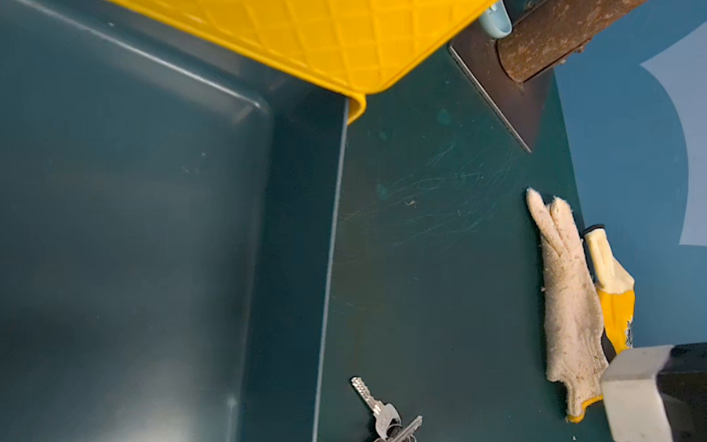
Find the distance between the drawer at 20,207 and the camera. Use centimetres. A rough figure will do.
15 centimeters

Find the distance between the surface at 693,14 and the camera. Use centimetres. A rough figure will do.
51 centimeters

Find the distance between the surface at 146,395 and the camera. Use centimetres. A rough figure will do.
16 centimeters

Find the distance between the surface at 677,315 and the camera. Use centimetres. A rough figure will do.
53 centimeters

